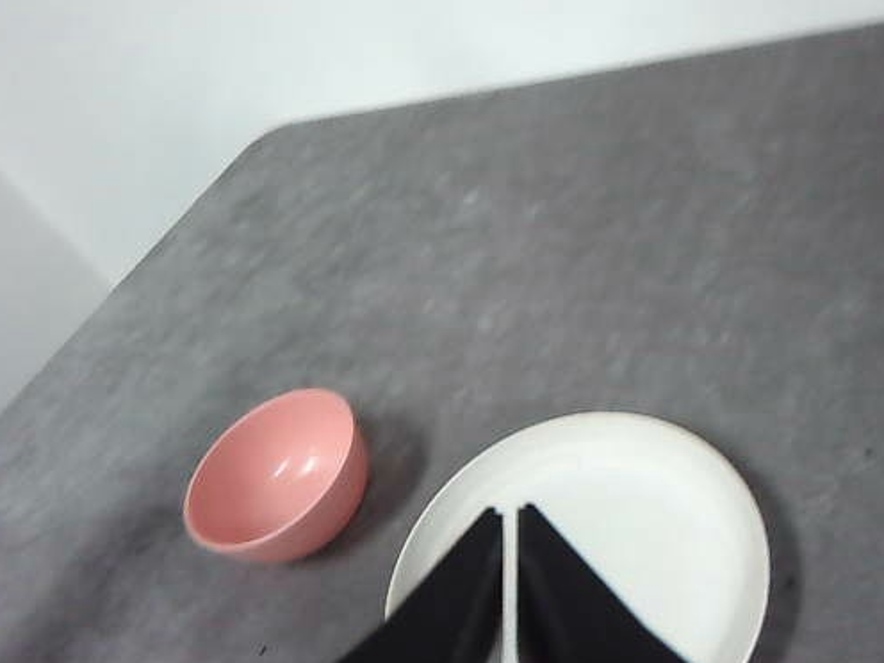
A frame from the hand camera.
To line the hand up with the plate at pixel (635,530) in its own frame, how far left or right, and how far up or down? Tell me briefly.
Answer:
The gripper should go 6.9 centimeters right and 17.9 centimeters down.
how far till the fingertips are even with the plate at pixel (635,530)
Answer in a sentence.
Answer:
The approach depth from the fingertips to the plate at pixel (635,530) is about 26.0 centimeters.
